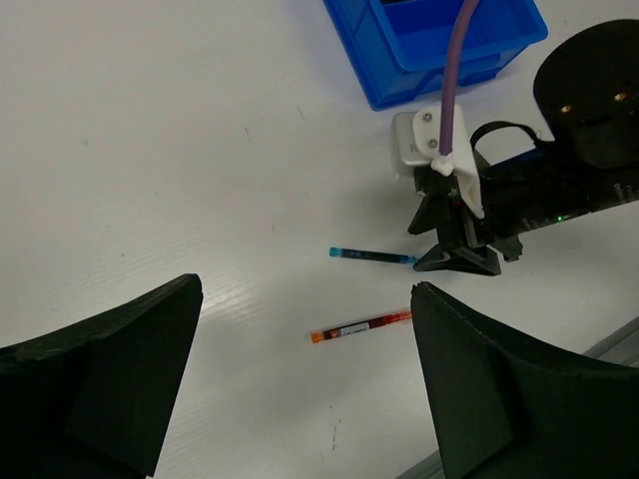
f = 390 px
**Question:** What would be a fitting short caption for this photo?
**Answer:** Robot arm working above a pale tabletop

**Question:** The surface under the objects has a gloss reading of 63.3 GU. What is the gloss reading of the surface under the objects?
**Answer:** The surface has a gloss reading of 63.3 GU.

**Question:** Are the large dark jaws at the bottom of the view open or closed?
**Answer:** Open

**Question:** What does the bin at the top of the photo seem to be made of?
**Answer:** It seems to be made of blue plastic.

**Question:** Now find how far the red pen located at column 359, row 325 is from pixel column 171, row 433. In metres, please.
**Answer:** 0.193 m.

